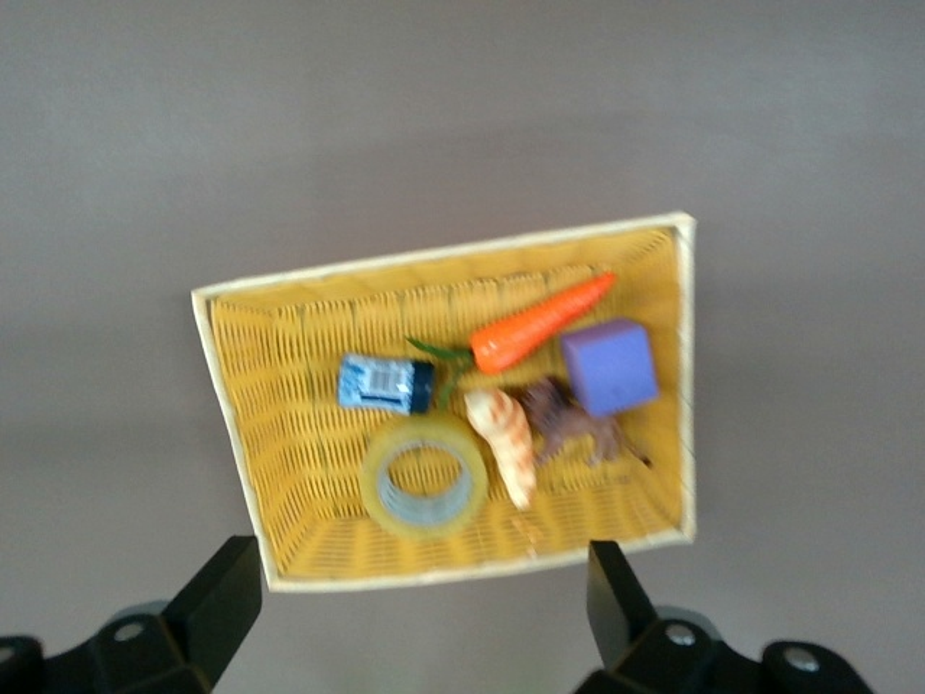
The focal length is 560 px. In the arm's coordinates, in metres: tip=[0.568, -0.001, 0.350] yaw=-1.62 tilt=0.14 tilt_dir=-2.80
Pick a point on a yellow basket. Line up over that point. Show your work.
Yellow basket: pixel (278, 333)
Where the gripper would land: (429, 323)
Gap right in the image ≈ -0.134 m
Gap up in the image ≈ -0.006 m
Image right, in the arm's axes = (cos(yaw), sin(yaw)) = (cos(-1.62), sin(-1.62)) = (-0.049, -0.999)
Image up, in the arm's axes = (-sin(yaw), cos(yaw)) = (0.999, -0.049)
Move = gap right × image right + gap up × image up = -0.134 × (-0.049, -0.999) + (-0.006) × (0.999, -0.049) = (0.001, 0.134) m
New position = tip + move = (0.568, -0.001) + (0.001, 0.134) = (0.569, 0.133) m
Distance to move = √(0.001² + 0.134²) = 0.134 m
Already lined up (within 0.02 m)? 0.134 ≥ 0.02, so no
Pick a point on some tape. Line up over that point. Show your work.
Tape: pixel (415, 516)
Where the gripper would land: (429, 323)
Gap right in the image ≈ -0.018 m
Gap up in the image ≈ -0.177 m
Image right, in the arm's axes = (cos(yaw), sin(yaw)) = (cos(-1.62), sin(-1.62)) = (-0.049, -0.999)
Image up, in the arm's axes = (-sin(yaw), cos(yaw)) = (0.999, -0.049)
Move = gap right × image right + gap up × image up = -0.018 × (-0.049, -0.999) + (-0.177) × (0.999, -0.049) = (-0.176, 0.027) m
New position = tip + move = (0.568, -0.001) + (-0.176, 0.027) = (0.392, 0.026) m
Distance to move = √((-0.176)² + 0.027²) = 0.178 m
Already lined up (within 0.02 m)? 0.178 ≥ 0.02, so no
